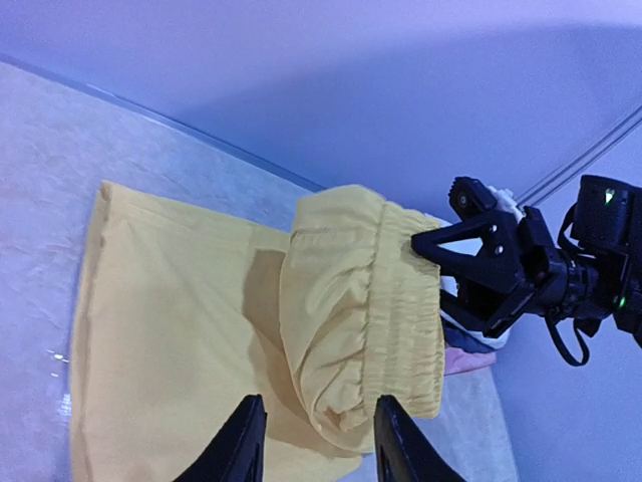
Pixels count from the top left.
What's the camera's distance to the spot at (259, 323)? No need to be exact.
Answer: ~33 cm
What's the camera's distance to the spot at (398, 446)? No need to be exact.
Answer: ~7 cm
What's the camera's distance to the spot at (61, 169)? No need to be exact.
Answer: ~27 cm
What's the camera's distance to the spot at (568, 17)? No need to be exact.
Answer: ~35 cm
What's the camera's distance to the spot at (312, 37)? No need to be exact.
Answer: ~37 cm
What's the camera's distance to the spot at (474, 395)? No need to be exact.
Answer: ~51 cm
